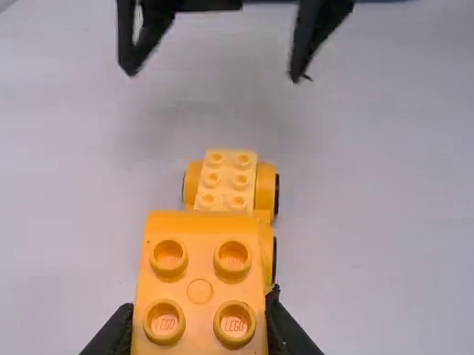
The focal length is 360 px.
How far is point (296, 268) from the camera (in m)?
0.209
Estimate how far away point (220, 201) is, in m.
0.197
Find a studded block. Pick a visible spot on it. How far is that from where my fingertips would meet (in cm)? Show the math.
Where the fingertips would meet: at (199, 321), depth: about 9.5 cm
Studded block: at (201, 285), depth: about 9.0 cm
Ahead = object depth - fingertip depth = 9.0 - 9.5 = -0.5 cm
Right of the fingertips: about 0.0 cm
Down from the fingertips: about -1.1 cm
Distance = sqrt(ahead^2 + right^2 + down^2) = sqrt((-0.5)^2 + 0.0^2 + (-1.1)^2) = 1.2 cm
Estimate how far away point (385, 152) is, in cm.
26.4
